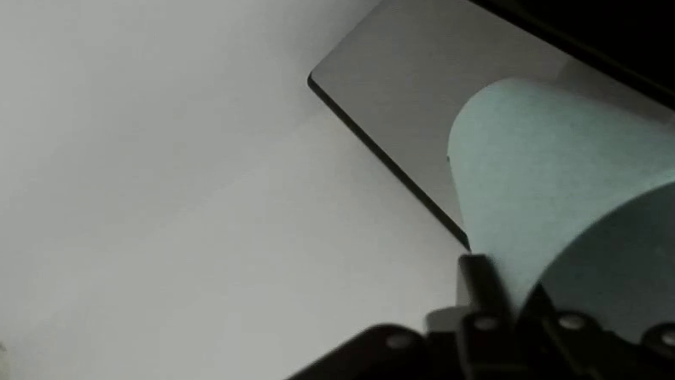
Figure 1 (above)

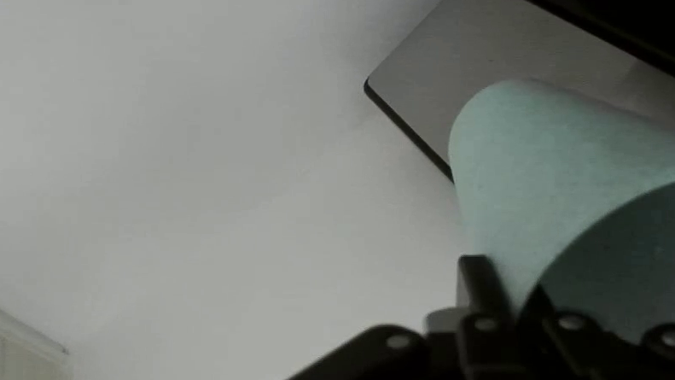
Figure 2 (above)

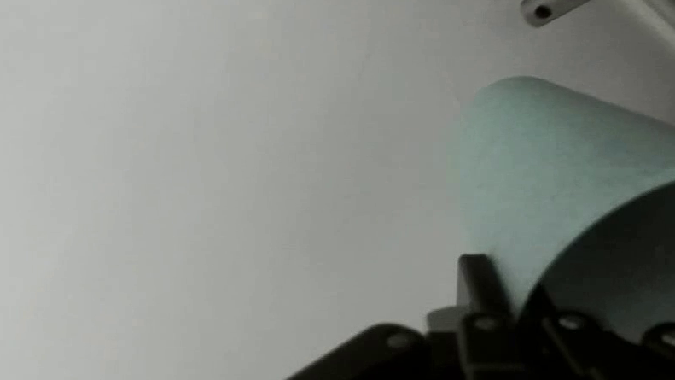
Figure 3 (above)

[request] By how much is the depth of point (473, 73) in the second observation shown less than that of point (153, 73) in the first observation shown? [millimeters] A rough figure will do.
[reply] 97
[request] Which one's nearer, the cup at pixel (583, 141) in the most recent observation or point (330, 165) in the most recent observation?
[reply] cup at pixel (583, 141) in the most recent observation
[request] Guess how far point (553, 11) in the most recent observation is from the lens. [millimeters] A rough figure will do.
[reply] 442
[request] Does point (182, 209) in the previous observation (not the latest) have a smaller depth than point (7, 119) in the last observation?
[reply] No.
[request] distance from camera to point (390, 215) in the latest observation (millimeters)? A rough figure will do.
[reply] 509
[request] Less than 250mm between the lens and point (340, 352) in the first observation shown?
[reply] Yes.
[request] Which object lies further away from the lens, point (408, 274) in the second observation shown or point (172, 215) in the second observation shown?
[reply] point (172, 215) in the second observation shown
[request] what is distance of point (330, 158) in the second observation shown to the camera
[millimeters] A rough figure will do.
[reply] 847
